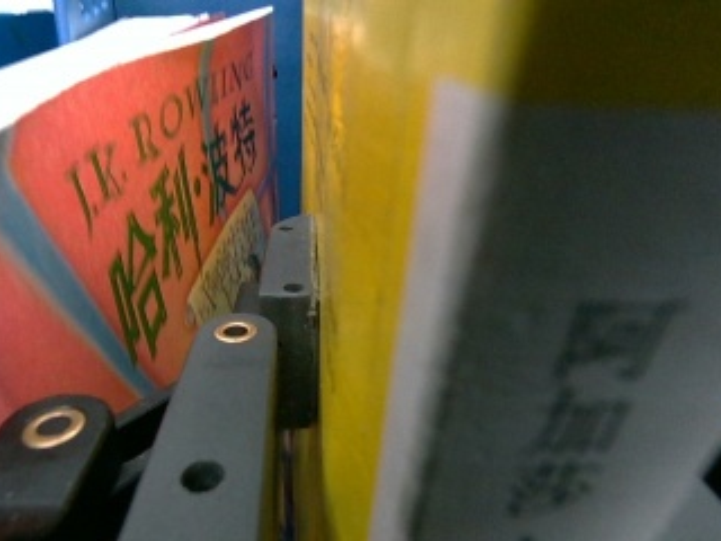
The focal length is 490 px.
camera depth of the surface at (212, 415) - 2.6in
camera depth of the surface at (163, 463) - 2.3in
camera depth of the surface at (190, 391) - 2.7in
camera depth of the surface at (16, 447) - 2.3in
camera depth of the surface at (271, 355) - 3.1in
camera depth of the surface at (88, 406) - 2.6in
